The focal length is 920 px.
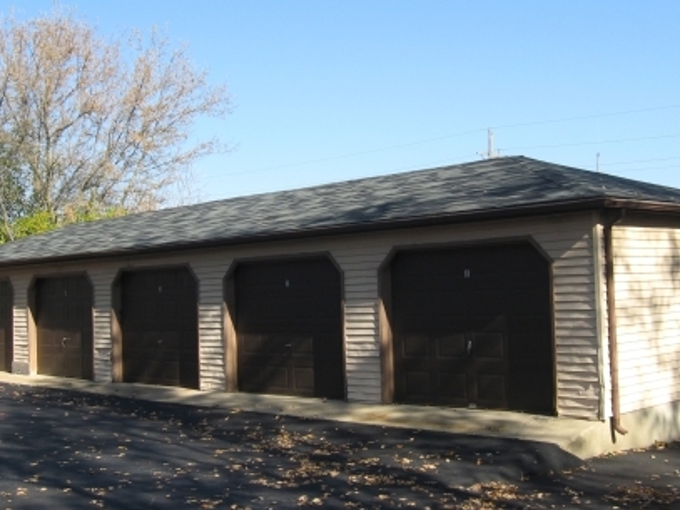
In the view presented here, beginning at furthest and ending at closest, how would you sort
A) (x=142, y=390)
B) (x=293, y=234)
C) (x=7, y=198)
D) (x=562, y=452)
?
1. (x=7, y=198)
2. (x=142, y=390)
3. (x=293, y=234)
4. (x=562, y=452)

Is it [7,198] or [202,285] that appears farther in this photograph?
[7,198]

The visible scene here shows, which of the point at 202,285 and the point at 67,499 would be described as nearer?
the point at 67,499

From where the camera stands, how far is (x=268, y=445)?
12.3 meters

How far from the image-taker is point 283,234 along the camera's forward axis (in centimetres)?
1605

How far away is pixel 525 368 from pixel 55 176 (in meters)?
32.3

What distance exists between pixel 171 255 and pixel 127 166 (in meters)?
25.7

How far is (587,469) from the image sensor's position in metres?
10.8

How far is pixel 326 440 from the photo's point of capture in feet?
40.8

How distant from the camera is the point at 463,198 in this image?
14487 millimetres

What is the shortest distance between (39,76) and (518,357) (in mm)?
34223

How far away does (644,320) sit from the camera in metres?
12.8

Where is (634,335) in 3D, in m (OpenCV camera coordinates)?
(4.00, 1.09, 12.64)

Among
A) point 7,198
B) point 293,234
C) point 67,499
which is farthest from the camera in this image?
point 7,198

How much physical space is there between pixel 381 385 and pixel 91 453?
4.90 metres

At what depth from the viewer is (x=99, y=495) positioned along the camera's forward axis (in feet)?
30.6

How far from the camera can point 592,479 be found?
1023 centimetres

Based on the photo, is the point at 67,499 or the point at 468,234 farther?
the point at 468,234

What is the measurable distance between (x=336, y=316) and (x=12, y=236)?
81.9 ft

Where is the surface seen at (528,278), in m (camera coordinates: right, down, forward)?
(2.66, 0.33, 13.05)

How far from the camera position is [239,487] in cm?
969

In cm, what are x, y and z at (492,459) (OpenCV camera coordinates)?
(175, 234, 1069)

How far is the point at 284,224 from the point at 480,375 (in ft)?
16.3
